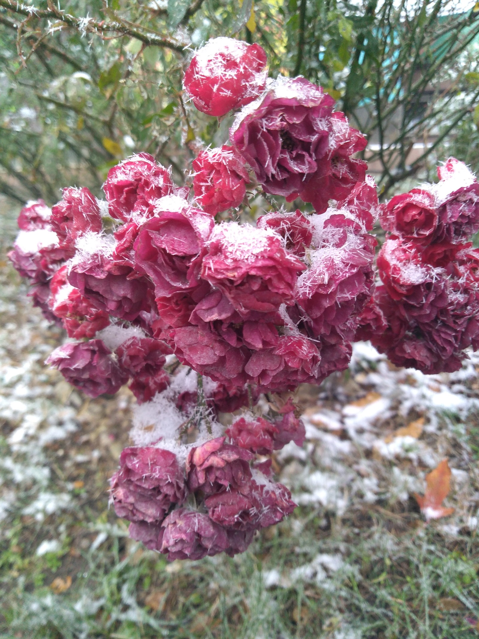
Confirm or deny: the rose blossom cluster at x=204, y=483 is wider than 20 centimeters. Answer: No.
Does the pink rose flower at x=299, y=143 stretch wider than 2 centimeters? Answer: Yes.
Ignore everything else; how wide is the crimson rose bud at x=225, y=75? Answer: 3.6 centimeters.
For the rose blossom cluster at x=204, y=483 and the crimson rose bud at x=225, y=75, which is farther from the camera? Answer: The rose blossom cluster.
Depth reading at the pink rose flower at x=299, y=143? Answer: 17.4 centimeters.
